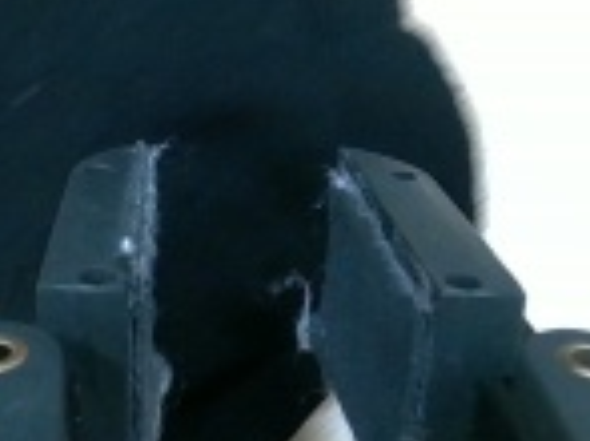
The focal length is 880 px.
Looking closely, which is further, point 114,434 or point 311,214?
point 311,214

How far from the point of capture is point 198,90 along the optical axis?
14.4 centimetres

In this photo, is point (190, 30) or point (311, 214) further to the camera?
point (190, 30)

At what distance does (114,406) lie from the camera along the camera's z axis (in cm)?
7.5

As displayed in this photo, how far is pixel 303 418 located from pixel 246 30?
74 millimetres

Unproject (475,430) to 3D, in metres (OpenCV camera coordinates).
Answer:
(0.015, 0.018, 0.078)

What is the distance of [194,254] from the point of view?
123 millimetres

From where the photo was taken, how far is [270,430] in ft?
0.354

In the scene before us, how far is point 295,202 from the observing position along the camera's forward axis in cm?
13.1

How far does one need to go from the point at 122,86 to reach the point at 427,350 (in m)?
0.087

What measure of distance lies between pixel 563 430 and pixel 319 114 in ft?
0.279

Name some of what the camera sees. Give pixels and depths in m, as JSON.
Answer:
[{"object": "sock", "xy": [126, 14], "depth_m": 0.156}]

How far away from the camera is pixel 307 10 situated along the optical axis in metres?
0.160

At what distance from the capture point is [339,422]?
10.7 cm

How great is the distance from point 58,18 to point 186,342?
0.241 feet

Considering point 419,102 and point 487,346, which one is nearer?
point 487,346

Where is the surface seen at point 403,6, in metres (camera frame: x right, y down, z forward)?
(0.019, -0.039, 0.161)

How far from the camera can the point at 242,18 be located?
0.157 m
